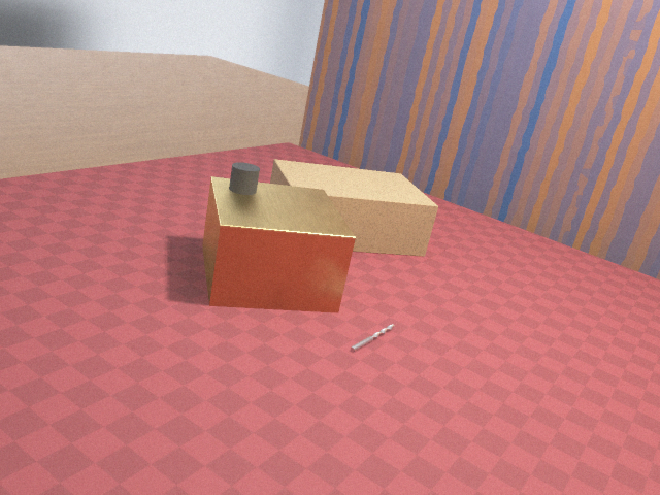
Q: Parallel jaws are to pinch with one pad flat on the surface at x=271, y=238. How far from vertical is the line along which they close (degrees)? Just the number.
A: 90
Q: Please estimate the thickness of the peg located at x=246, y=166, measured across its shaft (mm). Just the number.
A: 27
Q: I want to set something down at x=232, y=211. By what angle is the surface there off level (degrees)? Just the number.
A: 0
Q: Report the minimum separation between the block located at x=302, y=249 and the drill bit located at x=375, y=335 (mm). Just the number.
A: 44
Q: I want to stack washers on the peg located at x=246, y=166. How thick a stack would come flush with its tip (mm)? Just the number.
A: 24
